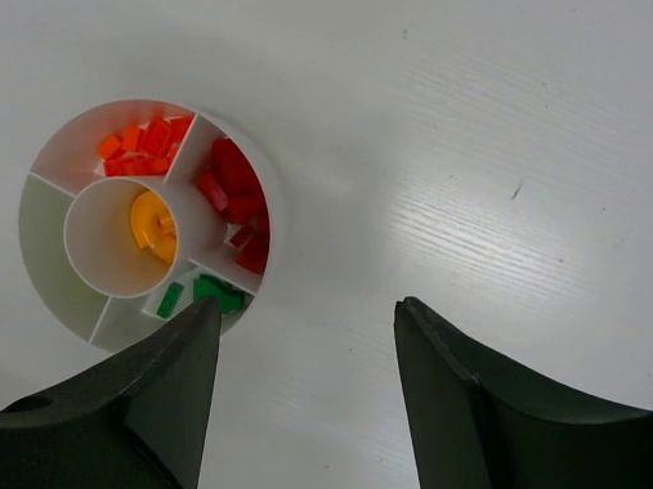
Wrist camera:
<question>Taking depth into account, what's the distance between the surface at x=296, y=327 and the surface at x=627, y=366 (cm)? Roughly is fine.</question>
<answer>approximately 24 cm</answer>
<question>In the actual world, the surface at x=429, y=469 is how far from the surface at x=488, y=431 (cm)? Roughly is fine.</question>
<answer>approximately 4 cm</answer>
<question>Tell me how far into the scene the surface at x=627, y=366 sits, measured from the camera. Answer in cm. Roughly is fine.</question>
<answer>approximately 36 cm</answer>
<question>Where along the depth axis is the surface at x=296, y=327, counting from the camera (cm)? Roughly is fine.</question>
<answer>approximately 37 cm</answer>
<question>Range to the surface at x=90, y=318 (cm)? Roughly is fine.</question>
<answer>approximately 31 cm</answer>
<question>does the surface at x=429, y=469 sit further than 7 cm away from the lens
Return a boolean.</question>
<answer>true</answer>
